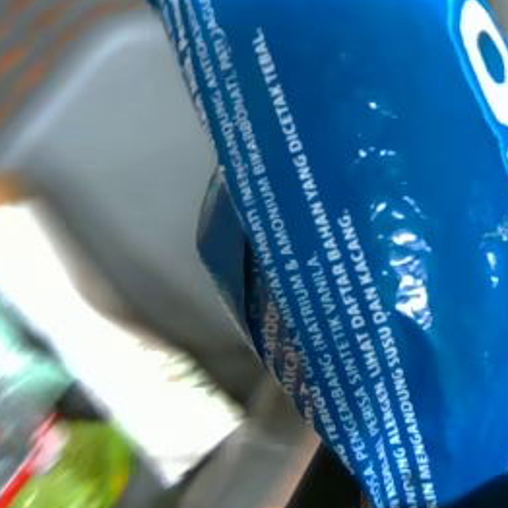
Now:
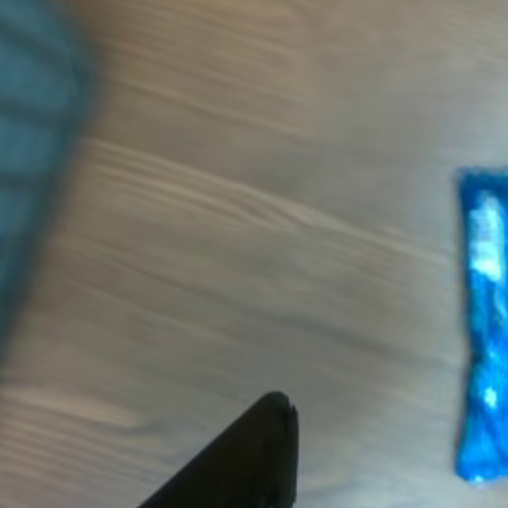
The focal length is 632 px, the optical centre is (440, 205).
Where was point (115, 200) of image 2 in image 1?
hidden
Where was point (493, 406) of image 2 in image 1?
out of view
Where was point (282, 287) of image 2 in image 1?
hidden
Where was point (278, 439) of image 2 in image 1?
on the gripper
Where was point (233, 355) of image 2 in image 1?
hidden
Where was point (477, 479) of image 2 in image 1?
out of view
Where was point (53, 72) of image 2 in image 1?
hidden
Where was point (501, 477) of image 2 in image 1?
out of view
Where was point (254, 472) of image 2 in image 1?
on the gripper
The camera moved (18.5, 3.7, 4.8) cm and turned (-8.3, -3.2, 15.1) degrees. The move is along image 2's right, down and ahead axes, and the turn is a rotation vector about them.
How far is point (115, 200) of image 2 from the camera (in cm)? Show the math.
In image 1: hidden, so can't triangulate
Estimated depth ≈ 40.8 cm
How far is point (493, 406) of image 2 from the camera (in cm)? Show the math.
In image 1: out of view, so can't triangulate
Estimated depth ≈ 38.1 cm
